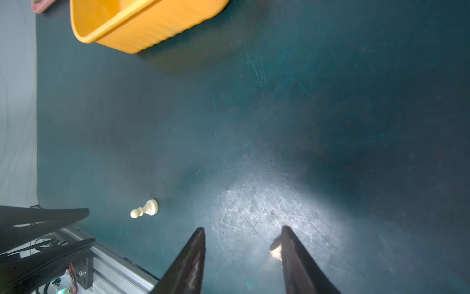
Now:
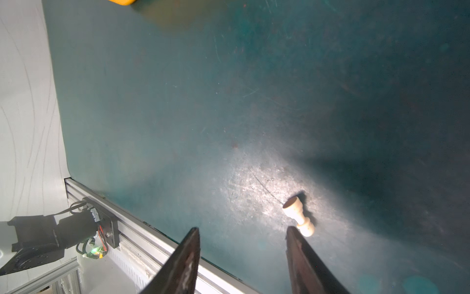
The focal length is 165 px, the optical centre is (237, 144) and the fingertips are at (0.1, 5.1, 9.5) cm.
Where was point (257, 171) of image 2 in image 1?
[247, 213]
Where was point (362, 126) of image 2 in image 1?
[331, 184]
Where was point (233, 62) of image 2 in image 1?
[229, 118]
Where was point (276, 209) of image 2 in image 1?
[264, 249]
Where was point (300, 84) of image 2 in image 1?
[284, 144]
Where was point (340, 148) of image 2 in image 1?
[316, 200]
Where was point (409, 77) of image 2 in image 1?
[361, 151]
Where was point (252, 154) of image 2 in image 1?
[242, 198]
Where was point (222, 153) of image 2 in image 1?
[215, 194]
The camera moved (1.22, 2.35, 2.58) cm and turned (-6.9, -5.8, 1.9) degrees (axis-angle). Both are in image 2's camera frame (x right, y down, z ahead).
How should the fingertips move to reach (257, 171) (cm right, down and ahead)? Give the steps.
Match in image 1: (247, 213)
Lens distortion: small, but non-square pixels can throw off triangulation
Depth by eye ≈ 16.1 cm
Right of the camera ≈ 2.0 cm
Down from the camera ≈ 2.4 cm
From the fingertips = (right, down, depth) - fingertips = (2.0, 2.4, 16.1) - (0.1, 5.1, 9.5) = (1.9, -2.7, 6.6) cm
Would closing now pinch that exact spot? no
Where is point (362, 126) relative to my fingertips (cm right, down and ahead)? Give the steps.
Match in image 1: (331, 184)
Lens distortion: small, but non-square pixels can throw off triangulation
Depth by eye ≈ 11.3 cm
Right of the camera = (x - centre x) * depth / focal length = (362 - 237) * 11.3 / 165 = 8.6 cm
Down from the camera = (y - centre y) * depth / focal length = (126 - 144) * 11.3 / 165 = -1.2 cm
From the fingertips = (right, down, depth) - fingertips = (8.6, -1.2, 11.3) - (0.1, 5.1, 9.5) = (8.5, -6.3, 1.8) cm
Would closing now pinch that exact spot? no
